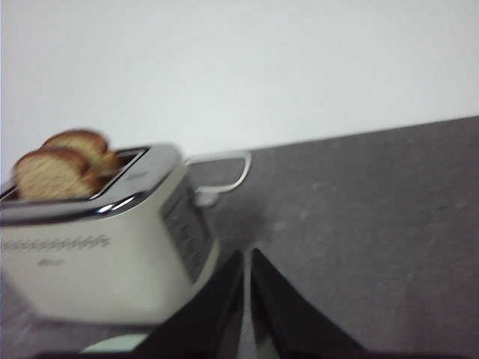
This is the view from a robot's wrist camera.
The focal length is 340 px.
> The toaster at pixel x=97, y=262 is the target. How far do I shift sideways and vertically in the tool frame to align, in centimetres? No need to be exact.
Left: 15 centimetres / down: 13 centimetres.
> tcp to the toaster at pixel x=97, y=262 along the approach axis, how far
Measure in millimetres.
Approximately 181 millimetres.
